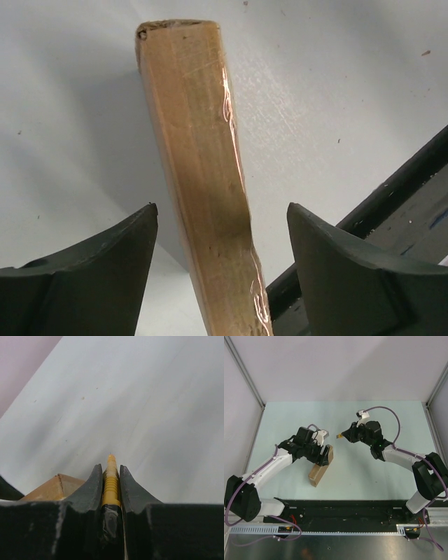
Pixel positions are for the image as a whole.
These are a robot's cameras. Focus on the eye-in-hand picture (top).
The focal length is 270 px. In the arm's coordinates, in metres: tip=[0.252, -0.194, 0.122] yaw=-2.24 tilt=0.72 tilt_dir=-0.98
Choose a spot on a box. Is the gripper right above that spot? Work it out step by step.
Box: pixel (200, 161)
Where the gripper would land: (220, 203)
Error right in the picture: about -0.015 m
Error up in the picture: about 0.027 m
Picture right, in the arm's axes = (cos(yaw), sin(yaw)) = (cos(-2.24), sin(-2.24)) = (-0.620, -0.784)
Picture up, in the arm's axes = (-sin(yaw), cos(yaw)) = (0.784, -0.620)
Move = error right * picture right + error up * picture up = -0.015 * (-0.620, -0.784) + 0.027 * (0.784, -0.620) = (0.030, -0.005) m
Target = tip + move = (0.252, -0.194) + (0.030, -0.005) = (0.282, -0.199) m
Distance to move = sqrt(0.030^2 + (-0.005)^2) = 0.030 m
Lined up (within 0.02 m)? 0.030 >= 0.02, so no
